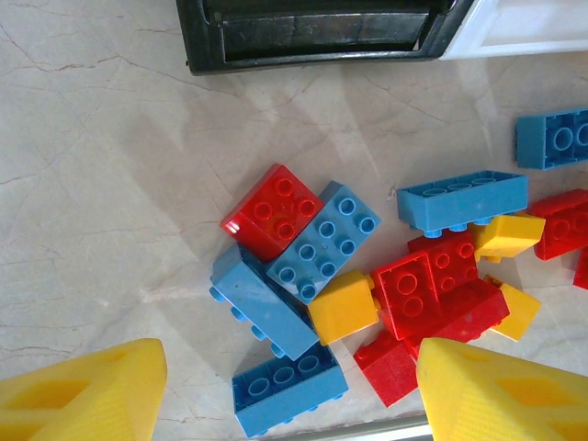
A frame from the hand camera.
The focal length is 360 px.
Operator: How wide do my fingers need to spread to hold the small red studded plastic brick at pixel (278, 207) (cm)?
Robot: 4.5 cm
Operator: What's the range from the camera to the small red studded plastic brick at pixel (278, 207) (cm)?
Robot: 18.7 cm
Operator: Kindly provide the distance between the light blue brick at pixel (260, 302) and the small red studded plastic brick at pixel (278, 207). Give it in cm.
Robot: 4.9 cm
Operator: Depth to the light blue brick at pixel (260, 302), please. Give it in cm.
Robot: 18.2 cm
